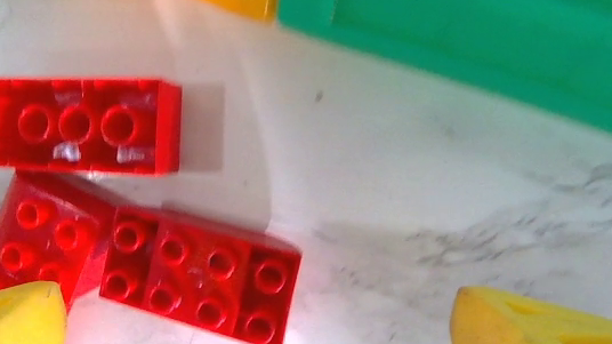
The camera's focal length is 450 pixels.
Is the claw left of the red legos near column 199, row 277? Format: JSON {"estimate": false}
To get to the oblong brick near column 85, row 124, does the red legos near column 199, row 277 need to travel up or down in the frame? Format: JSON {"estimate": "up"}
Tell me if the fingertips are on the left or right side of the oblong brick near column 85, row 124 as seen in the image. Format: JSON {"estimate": "right"}
